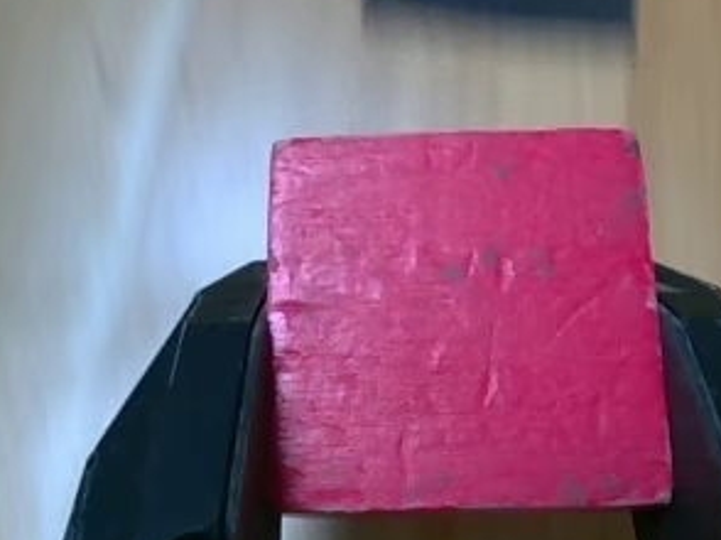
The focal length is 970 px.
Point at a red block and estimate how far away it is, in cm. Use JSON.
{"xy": [467, 325], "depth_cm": 10.6}
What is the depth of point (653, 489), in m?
0.101
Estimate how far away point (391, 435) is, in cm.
10.3
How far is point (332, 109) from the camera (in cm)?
16.7
